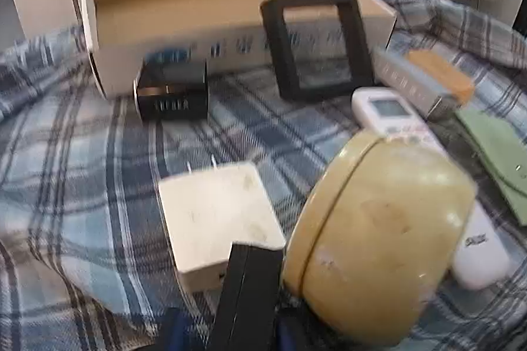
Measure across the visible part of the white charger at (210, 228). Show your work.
Real span ≈ 4.4 cm
Opposite edges: (170, 238), (275, 213)
Span in pixels = √((275 − 170)² + (238 − 213)²) = 108 px
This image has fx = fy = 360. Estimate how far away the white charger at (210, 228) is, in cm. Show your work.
Distance from the camera = focal length × real span / span in pixels = 360 × 4.4 / 108 = 14.7 cm
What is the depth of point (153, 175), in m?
0.189
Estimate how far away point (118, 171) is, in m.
0.191
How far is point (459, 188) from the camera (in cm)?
9.7
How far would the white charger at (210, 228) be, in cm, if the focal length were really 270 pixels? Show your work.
Distance from the camera = focal length × real span / span in pixels = 270 × 4.4 / 108 = 11.0 cm
